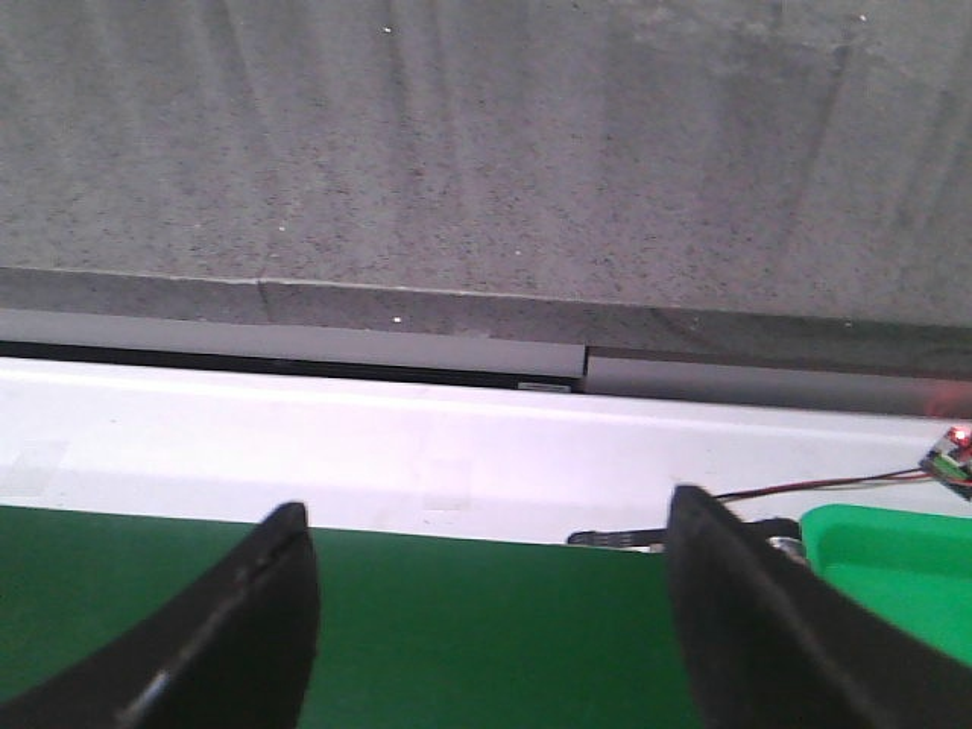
- required lateral move for the green tray at pixel (902, 562): right
- fingertip advance needed to reach the green tray at pixel (902, 562): 27.2 centimeters
- vertical aim offset for the green tray at pixel (902, 562), gripper frame: down 20.1 centimeters
